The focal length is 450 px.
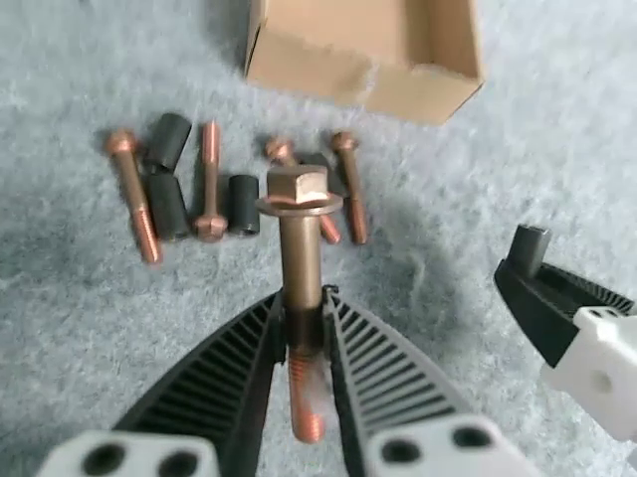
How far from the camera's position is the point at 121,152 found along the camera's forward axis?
9.31 inches

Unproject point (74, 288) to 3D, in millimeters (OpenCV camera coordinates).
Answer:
(-118, 24, 217)

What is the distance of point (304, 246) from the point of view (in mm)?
116

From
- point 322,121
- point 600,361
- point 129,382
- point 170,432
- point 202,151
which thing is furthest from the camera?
point 322,121

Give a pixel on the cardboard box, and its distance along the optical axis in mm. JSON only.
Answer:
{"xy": [409, 89], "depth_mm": 284}

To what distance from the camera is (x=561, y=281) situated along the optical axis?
0.243 metres

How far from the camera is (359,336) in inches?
4.21

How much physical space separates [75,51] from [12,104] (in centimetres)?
4.8

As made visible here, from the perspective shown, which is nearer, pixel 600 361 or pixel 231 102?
pixel 600 361

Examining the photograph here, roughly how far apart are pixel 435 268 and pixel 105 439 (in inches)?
9.46

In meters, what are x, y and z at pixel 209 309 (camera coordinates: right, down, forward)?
(-0.057, 0.037, 0.234)

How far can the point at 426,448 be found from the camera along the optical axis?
7.3cm

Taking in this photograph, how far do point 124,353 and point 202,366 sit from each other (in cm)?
13.7

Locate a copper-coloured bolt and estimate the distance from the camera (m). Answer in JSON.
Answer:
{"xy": [298, 233], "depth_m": 0.115}

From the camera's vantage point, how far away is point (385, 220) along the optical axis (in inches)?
11.31

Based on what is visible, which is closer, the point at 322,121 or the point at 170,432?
the point at 170,432

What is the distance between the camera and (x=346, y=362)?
99mm

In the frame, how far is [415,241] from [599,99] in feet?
0.824

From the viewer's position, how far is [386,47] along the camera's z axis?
0.335 m
